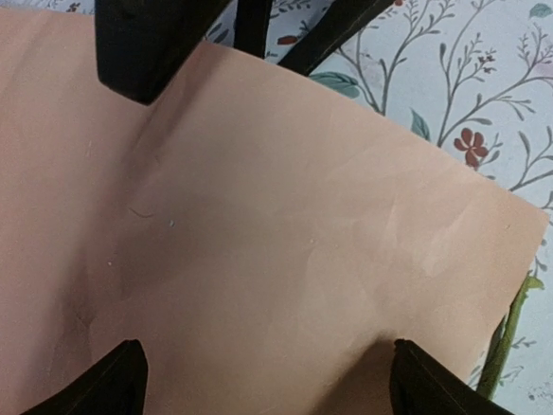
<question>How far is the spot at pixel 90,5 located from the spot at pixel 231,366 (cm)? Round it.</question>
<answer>25</answer>
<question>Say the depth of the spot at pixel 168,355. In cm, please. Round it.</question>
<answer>11</answer>
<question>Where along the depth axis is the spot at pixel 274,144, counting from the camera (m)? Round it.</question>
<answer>0.12</answer>
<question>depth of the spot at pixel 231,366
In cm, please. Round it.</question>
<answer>11</answer>
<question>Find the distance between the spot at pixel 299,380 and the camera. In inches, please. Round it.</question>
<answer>4</answer>
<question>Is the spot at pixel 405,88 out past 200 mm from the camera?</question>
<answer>Nope.</answer>
